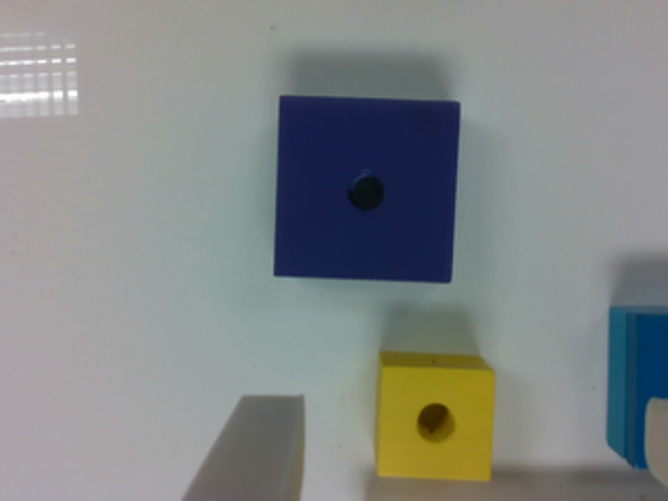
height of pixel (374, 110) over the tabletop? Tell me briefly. It's 0.028 m up.
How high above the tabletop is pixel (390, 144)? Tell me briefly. It's 0.027 m up.
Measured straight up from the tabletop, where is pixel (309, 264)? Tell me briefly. It's 0.028 m up.
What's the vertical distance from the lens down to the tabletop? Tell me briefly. It's 0.311 m up.
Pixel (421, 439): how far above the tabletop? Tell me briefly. Its height is 0.029 m.
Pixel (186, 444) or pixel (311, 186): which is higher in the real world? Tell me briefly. It's pixel (311, 186).
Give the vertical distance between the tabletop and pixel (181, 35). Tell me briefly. It's 0.000 m up.
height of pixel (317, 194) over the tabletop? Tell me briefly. It's 0.027 m up.
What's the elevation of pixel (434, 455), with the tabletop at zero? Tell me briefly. Its height is 0.029 m.
